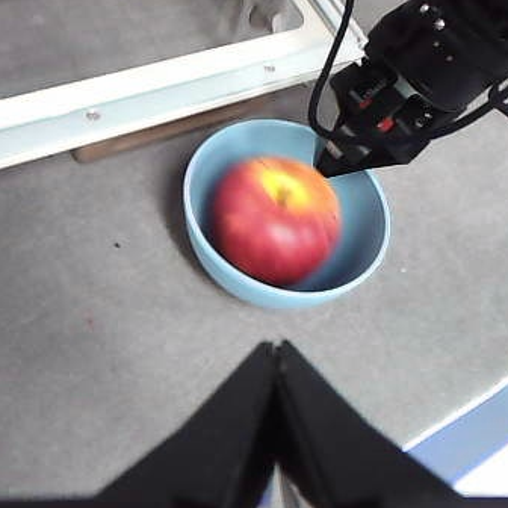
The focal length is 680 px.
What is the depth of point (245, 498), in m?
0.091
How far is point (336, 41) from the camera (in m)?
0.393
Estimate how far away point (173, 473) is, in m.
0.084
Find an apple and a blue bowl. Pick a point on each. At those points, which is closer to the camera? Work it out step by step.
Apple: at (274, 204), depth ≈ 37.1 cm
Blue bowl: at (365, 216), depth ≈ 40.9 cm
Depths: 37.1 < 40.9
Answer: apple
